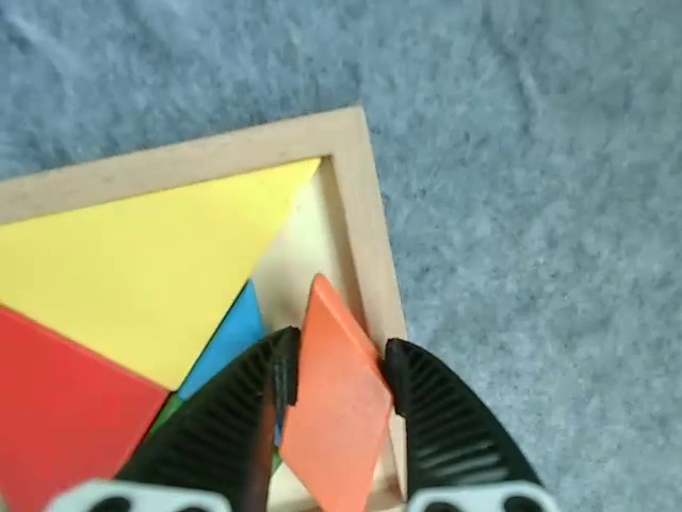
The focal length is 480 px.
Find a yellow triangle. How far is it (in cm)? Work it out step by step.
Location: (135, 277)
Edges: (151, 194), (188, 369)
Size in pixels = sqrt((188 - 151)^2 + (369 - 194)^2) = 179 px
Physical size: about 4.4 cm
Depth = focal length * physical size / size in pixels = 480 * 4.4 / 179 = 11.8 cm
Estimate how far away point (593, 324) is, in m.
0.144
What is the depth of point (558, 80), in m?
0.126
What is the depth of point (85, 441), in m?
0.120
